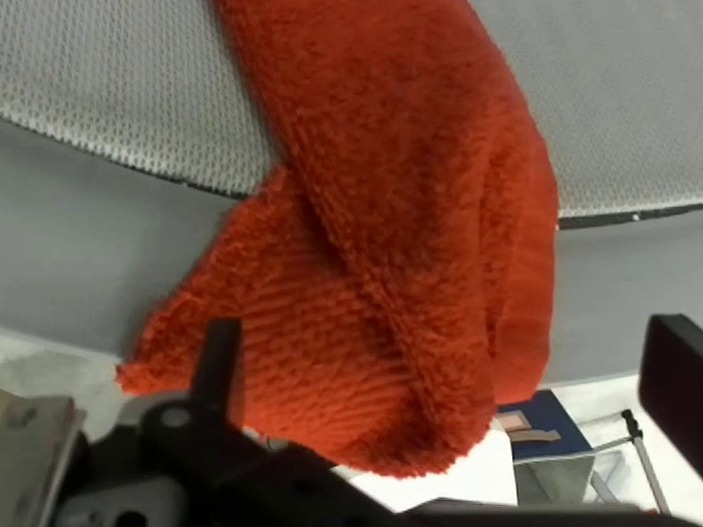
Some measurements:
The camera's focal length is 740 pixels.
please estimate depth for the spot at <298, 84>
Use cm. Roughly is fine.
20 cm.
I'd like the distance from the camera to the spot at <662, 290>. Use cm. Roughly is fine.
23 cm.
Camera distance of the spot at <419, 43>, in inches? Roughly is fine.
8 in.
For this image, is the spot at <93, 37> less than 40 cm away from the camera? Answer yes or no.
Yes.
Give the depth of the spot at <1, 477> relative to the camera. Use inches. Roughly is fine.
4 in.
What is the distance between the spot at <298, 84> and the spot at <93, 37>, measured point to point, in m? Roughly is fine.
0.05 m.
